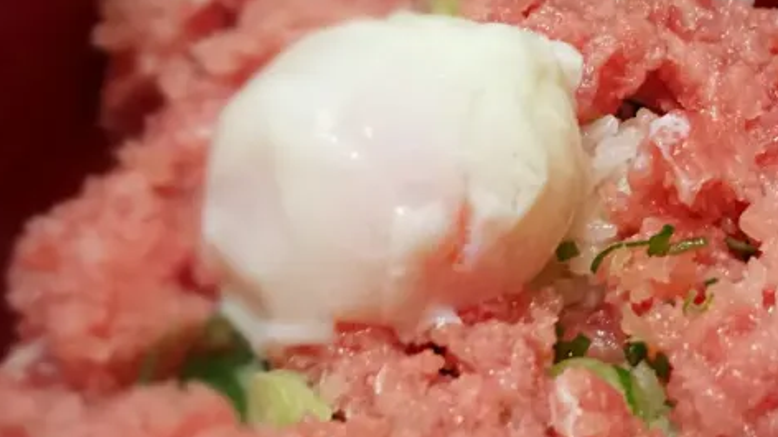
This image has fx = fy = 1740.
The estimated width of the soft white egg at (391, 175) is 38 mm.
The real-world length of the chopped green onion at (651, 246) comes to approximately 14 mm.
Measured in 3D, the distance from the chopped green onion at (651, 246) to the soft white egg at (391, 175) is 33 mm.
